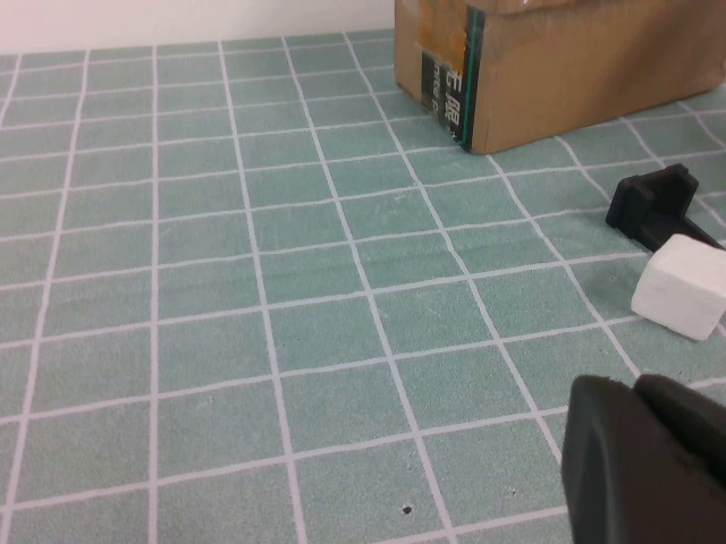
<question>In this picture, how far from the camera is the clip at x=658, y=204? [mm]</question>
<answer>347 millimeters</answer>
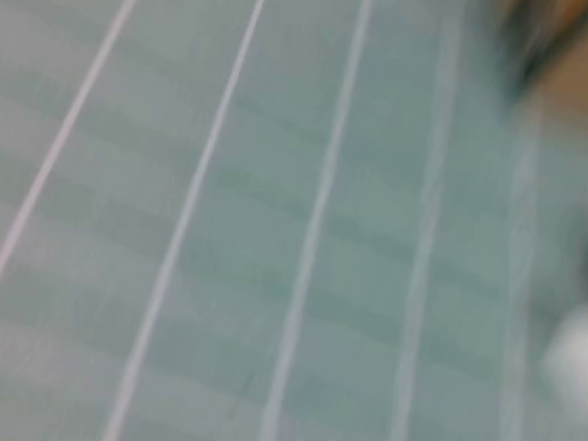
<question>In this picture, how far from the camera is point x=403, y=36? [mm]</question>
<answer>437 millimeters</answer>
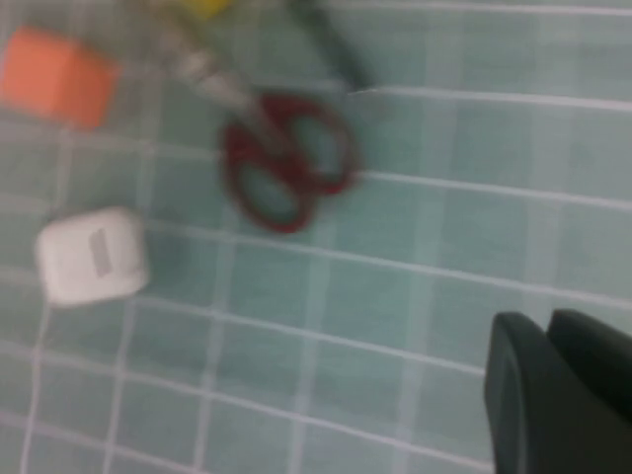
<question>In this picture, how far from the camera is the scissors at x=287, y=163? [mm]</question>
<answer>291 millimeters</answer>
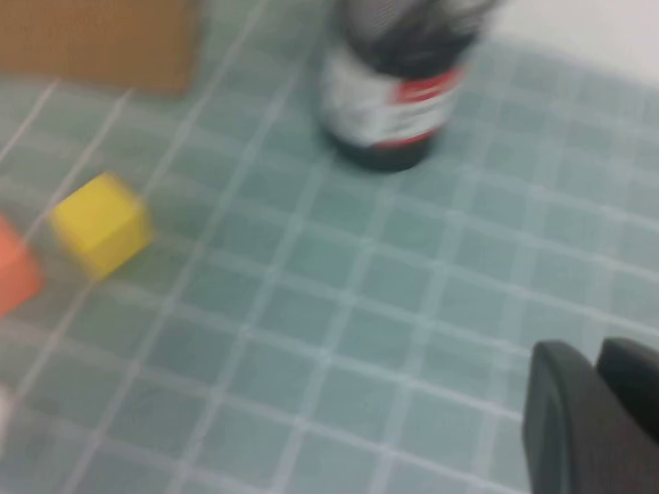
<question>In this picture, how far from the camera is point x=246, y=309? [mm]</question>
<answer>466 millimeters</answer>
